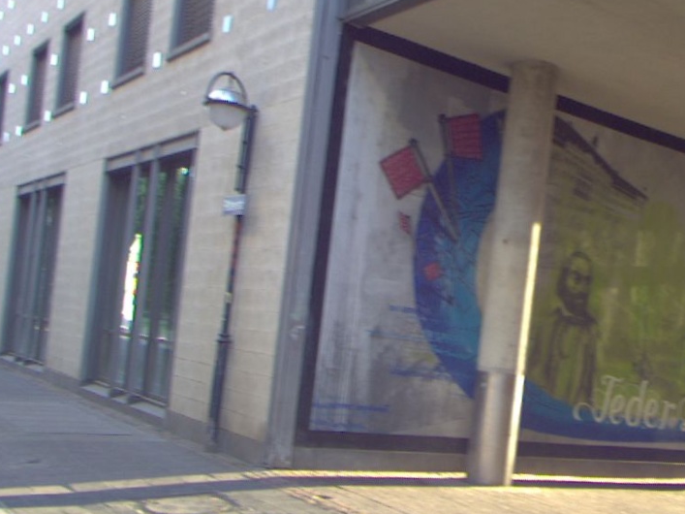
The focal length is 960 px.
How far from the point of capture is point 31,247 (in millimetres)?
18987

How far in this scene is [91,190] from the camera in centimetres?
1563

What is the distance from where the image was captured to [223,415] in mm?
10067

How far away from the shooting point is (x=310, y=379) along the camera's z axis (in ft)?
30.4

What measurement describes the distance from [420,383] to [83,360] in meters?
6.84

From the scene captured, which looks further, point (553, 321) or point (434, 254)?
point (553, 321)

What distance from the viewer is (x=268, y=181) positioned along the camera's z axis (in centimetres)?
989

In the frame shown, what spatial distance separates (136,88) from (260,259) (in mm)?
5306

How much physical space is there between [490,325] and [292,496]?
2.82 meters

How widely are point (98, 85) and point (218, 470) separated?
869cm

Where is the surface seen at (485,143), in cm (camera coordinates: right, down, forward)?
(156, -118, 1037)

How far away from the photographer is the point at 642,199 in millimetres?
11551

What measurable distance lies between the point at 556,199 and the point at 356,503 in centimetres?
461

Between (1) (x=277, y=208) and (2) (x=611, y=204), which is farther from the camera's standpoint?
(2) (x=611, y=204)

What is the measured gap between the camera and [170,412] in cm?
1149

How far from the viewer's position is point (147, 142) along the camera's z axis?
44.3 ft

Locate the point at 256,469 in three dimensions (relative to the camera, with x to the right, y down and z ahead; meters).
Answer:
(-0.81, 1.96, 9.22)

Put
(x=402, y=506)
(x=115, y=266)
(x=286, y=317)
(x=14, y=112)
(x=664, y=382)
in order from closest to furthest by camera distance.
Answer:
(x=402, y=506) < (x=286, y=317) < (x=664, y=382) < (x=115, y=266) < (x=14, y=112)

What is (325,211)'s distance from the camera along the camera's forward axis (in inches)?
372

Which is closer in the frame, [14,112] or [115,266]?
[115,266]

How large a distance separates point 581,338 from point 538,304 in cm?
81

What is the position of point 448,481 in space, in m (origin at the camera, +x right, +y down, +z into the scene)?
(1.08, 2.21, 9.58)

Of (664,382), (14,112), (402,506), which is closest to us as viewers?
(402,506)
